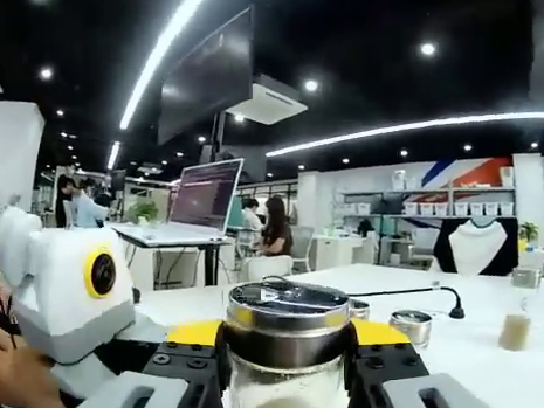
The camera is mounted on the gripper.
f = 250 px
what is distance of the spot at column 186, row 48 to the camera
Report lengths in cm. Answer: I'd estimate 236.5 centimeters.
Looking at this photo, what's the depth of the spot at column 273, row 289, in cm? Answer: Around 11.1 centimeters.
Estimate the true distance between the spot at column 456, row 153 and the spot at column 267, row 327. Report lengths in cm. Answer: roughly 580.2 centimeters
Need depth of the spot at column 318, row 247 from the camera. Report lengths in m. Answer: Close to 3.485 meters.
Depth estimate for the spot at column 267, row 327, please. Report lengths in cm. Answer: The depth is 8.2 centimeters.
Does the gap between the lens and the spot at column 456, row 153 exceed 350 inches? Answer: no
